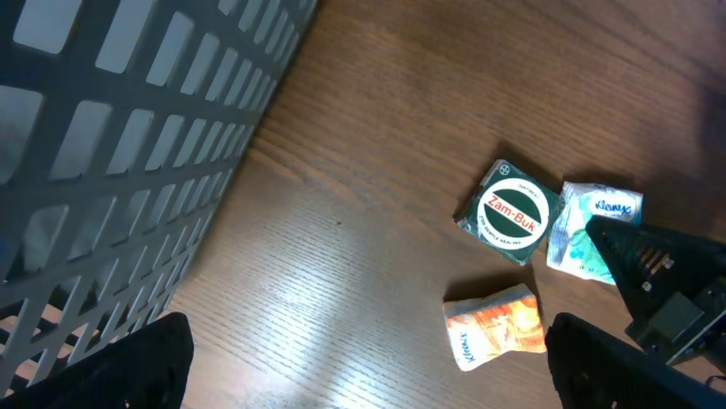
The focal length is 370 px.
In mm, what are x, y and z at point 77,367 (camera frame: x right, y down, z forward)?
(-54, 30, 68)

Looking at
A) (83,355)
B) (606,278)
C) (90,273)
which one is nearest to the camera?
(90,273)

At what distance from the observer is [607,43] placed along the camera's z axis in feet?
0.960

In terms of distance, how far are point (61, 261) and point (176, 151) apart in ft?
0.231

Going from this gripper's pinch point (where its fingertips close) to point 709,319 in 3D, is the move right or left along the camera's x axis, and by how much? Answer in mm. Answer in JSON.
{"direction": "right", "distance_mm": 188}

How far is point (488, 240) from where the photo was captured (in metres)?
0.290

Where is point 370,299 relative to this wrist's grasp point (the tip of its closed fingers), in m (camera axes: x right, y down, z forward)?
(0.005, 0.050, 0.234)

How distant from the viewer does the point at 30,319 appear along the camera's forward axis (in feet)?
0.440

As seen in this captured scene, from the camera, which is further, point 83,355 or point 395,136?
point 395,136

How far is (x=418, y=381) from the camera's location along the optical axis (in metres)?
0.334

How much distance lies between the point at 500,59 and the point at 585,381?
0.280 metres

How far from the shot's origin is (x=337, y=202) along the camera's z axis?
321mm

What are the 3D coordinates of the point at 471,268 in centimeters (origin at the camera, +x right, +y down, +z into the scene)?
(9.2, 5.5, 32.0)

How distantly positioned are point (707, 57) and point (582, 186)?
0.469ft

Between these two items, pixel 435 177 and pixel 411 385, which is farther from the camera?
pixel 411 385

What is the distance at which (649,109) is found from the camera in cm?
29.6

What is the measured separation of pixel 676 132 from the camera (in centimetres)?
29.6

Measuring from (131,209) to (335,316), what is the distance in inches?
8.16

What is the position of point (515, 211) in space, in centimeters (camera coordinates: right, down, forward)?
(11.7, 0.5, 28.6)

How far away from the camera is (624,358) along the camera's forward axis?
6.9 centimetres

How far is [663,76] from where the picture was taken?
11.51 inches

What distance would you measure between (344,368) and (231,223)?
167 mm

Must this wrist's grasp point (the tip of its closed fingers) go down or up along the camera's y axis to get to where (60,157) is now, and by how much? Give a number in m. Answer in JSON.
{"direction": "up", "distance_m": 0.048}

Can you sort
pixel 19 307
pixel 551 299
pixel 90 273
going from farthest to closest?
pixel 551 299
pixel 90 273
pixel 19 307

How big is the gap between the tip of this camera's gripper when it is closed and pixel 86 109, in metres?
0.107

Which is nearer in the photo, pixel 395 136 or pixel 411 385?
pixel 395 136

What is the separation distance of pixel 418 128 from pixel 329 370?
0.232 metres
